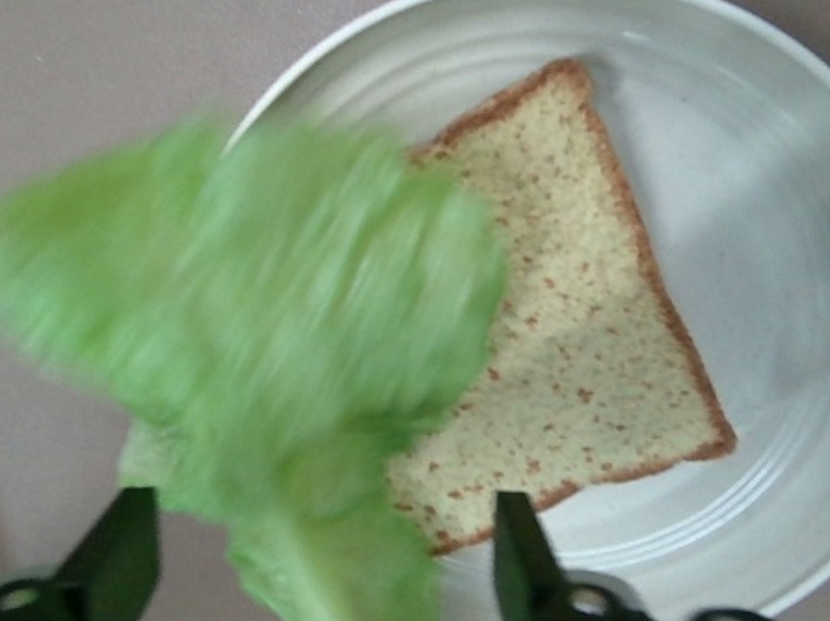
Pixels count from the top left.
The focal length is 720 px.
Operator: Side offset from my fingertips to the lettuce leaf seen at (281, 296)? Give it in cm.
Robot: left 1.2 cm
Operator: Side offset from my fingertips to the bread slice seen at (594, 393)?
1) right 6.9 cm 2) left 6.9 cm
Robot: 1) right 6.9 cm
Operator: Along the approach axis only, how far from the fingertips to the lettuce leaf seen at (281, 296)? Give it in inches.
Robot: 0.3 in
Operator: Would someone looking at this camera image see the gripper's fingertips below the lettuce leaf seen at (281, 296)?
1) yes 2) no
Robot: 1) yes
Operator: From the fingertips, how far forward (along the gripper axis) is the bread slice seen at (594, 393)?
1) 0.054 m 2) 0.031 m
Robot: 2) 0.031 m
